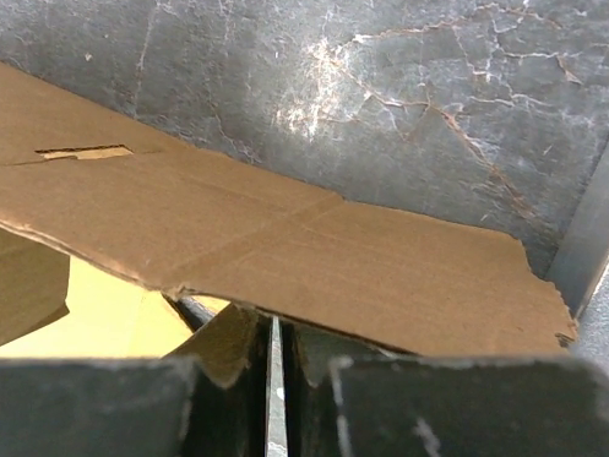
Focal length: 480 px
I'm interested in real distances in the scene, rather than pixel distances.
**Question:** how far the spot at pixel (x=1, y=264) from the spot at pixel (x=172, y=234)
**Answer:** 5 cm

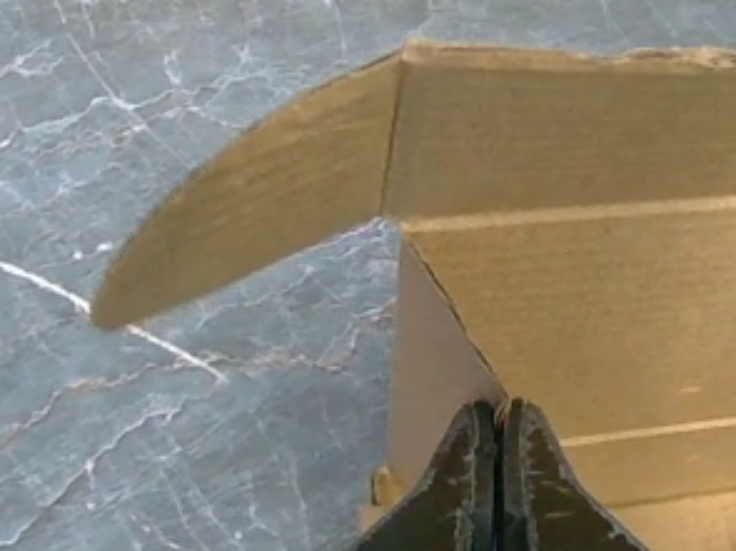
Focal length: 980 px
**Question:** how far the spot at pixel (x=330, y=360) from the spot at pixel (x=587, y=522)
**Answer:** 18 cm

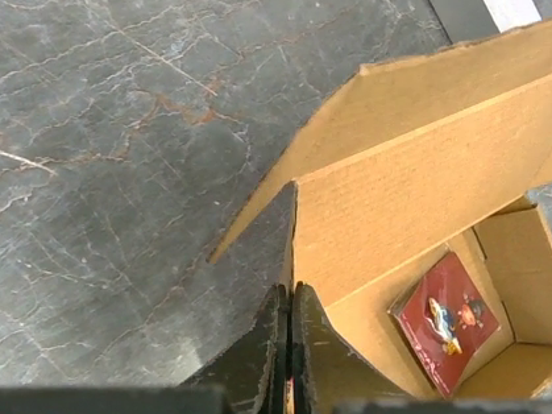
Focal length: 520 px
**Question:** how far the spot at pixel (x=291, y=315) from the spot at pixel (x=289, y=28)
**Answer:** 22 cm

